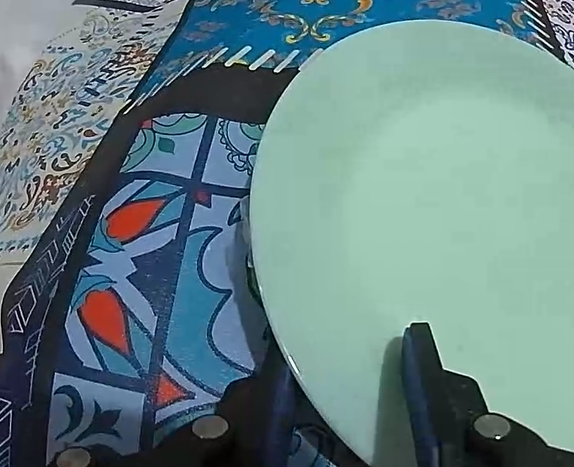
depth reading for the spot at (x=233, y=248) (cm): 13
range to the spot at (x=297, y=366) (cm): 10
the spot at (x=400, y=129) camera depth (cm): 14
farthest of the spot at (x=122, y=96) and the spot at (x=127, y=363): spot at (x=122, y=96)
